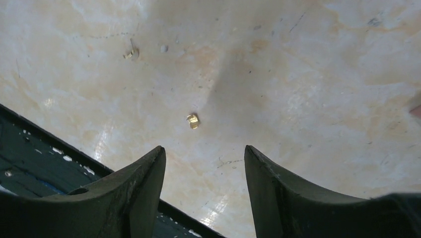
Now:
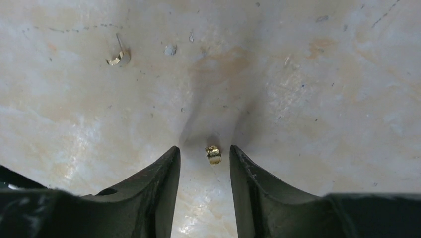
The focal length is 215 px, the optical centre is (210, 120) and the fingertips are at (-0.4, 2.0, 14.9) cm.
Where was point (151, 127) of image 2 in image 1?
[151, 102]
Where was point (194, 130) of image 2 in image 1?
[180, 104]
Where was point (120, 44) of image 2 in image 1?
[132, 45]
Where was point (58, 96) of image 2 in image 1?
[91, 81]
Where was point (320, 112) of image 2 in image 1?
[263, 90]
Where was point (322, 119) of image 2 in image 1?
[265, 95]
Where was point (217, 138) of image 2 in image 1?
[195, 109]
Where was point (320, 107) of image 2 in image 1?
[263, 87]
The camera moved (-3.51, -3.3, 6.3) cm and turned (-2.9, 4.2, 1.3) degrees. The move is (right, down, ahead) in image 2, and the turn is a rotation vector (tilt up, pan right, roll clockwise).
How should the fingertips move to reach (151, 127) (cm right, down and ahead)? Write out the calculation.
In image 1: (151, 102)
Lens distortion: small
Without the rotation = (151, 102) rotated by (2.9, -4.2, -1.3) degrees = (133, 92)
Shift in y = 92 - 127 = -35 px
Pixels from centre = 92 - 120 = -28 px
Depth = (focal length * move down - pixels from centre * move ahead) / shift = (215 * (-3.3) - (-28) * 6.3) / (-35) = (-709.5 - (-176.4)) / (-35) = -533.1 / (-35) = 15.2 cm
Right of the camera = (x - centre x) * depth / focal length = (151 - 210) * 15.2 / 215 = -4.2 cm
Down from the camera = (y - centre y) * depth / focal length = (127 - 120) * 15.2 / 215 = 0.5 cm
From the fingertips = (right, down, depth) - fingertips = (-4.2, 0.5, 15.2) - (-0.4, 2.0, 14.9) = (-3.8, -1.5, 0.3) cm
Between the fingers? maybe
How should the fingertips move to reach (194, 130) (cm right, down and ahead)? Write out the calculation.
In image 1: (180, 104)
Lens distortion: small
Without the rotation = (180, 104) rotated by (2.9, -4.2, -1.3) degrees = (163, 94)
Shift in y = 94 - 130 = -36 px
Pixels from centre = 94 - 120 = -26 px
Depth = (focal length * move down - pixels from centre * move ahead) / shift = (215 * (-3.3) - (-26) * 6.3) / (-36) = (-709.5 - (-163.8)) / (-36) = -545.7 / (-36) = 15.2 cm
Right of the camera = (x - centre x) * depth / focal length = (194 - 210) * 15.2 / 215 = -1.1 cm
Down from the camera = (y - centre y) * depth / focal length = (130 - 120) * 15.2 / 215 = 0.7 cm
From the fingertips = (right, down, depth) - fingertips = (-1.1, 0.7, 15.2) - (-0.4, 2.0, 14.9) = (-0.7, -1.3, 0.3) cm
Between the fingers? maybe
